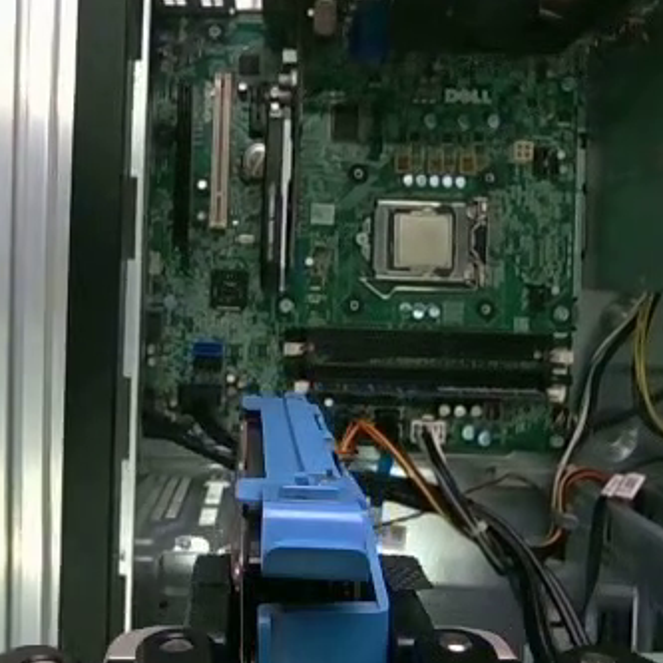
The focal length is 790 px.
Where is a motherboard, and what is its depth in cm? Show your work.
Pixel: (363, 220)
Endpoints: (338, 429), (378, 63)
Apparent span = sqrt((378 - 338)**2 + (429 - 63)**2) = 368 px
True span ~ 21.0 cm
Depth = focal length * true span / apparent span = 790 * 21.0 / 368 = 45.1 cm
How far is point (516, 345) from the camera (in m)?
0.449
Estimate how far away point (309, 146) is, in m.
0.454
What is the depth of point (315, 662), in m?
0.126
